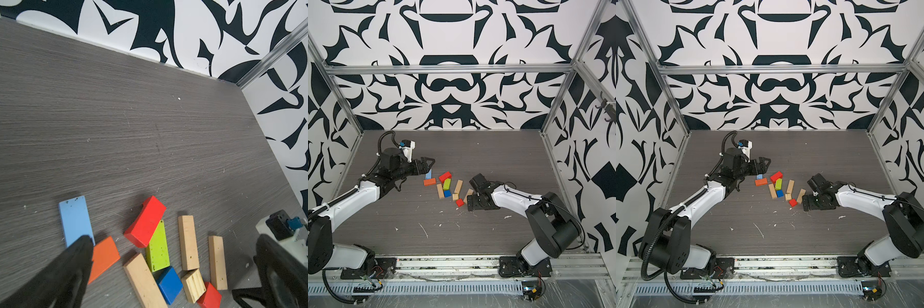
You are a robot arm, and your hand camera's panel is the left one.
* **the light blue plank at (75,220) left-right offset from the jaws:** 0.118 m left.
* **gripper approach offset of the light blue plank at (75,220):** 0.092 m.
